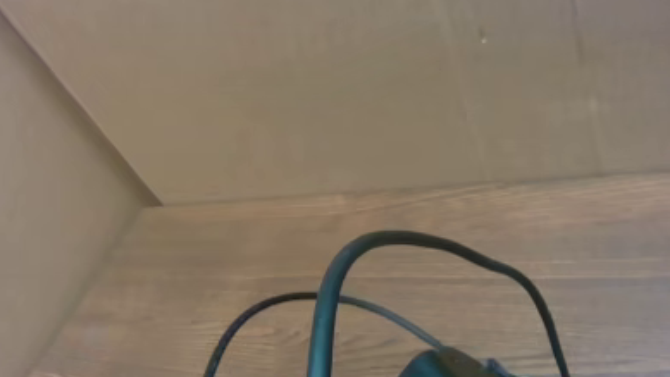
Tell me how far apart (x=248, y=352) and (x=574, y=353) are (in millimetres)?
418

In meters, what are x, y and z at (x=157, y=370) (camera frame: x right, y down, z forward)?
(-0.264, 0.272, 0.816)

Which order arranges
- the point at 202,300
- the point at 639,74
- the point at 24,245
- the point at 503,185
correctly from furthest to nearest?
the point at 24,245
the point at 202,300
the point at 503,185
the point at 639,74

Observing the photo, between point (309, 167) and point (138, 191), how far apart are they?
1.499ft

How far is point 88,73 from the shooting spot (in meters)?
0.925

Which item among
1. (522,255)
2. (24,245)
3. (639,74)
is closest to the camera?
(639,74)

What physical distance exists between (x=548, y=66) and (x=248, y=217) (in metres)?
0.561

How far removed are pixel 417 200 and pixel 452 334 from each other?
0.240 m

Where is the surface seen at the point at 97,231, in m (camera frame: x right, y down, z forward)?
(-0.473, 0.086, 1.099)

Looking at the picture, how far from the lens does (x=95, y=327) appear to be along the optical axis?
0.956 m

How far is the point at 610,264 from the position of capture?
24.50 inches

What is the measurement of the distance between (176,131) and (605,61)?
0.659 meters

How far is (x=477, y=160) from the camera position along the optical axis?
0.773m

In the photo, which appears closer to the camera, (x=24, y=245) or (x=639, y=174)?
(x=639, y=174)

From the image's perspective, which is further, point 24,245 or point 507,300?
point 24,245

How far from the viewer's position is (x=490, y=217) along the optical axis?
2.454 ft

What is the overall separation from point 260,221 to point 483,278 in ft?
1.383

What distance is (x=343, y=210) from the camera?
888 mm

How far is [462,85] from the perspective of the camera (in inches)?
27.28

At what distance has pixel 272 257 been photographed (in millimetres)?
883

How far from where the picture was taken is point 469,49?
655mm

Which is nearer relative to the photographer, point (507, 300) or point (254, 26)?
point (507, 300)

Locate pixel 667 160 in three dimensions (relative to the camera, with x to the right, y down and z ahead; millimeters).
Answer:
(396, -32, 672)
